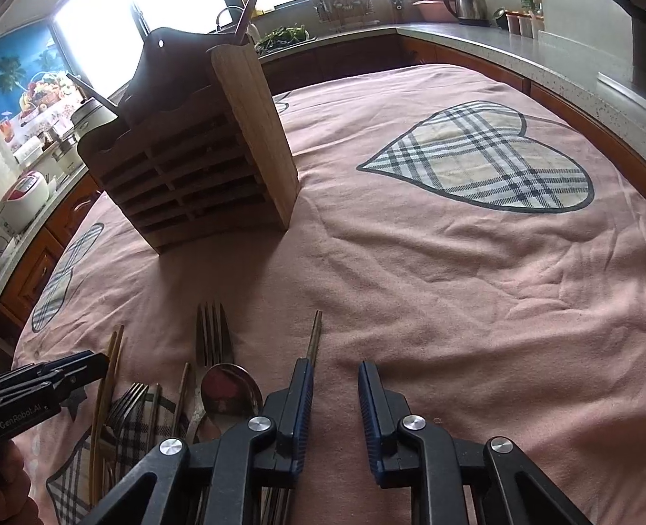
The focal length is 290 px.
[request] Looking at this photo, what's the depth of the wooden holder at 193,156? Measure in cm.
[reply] It's roughly 17.3 centimeters from the lens.
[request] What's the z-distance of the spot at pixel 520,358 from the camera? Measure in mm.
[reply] Depth: 99 millimeters.
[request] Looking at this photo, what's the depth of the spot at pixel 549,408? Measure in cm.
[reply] About 8.0 centimeters.
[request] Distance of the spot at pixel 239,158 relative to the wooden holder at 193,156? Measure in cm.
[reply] approx 3.3 centimeters
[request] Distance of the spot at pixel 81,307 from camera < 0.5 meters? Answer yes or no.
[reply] yes
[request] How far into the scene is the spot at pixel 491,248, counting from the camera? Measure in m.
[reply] Roughly 0.148 meters from the viewpoint.
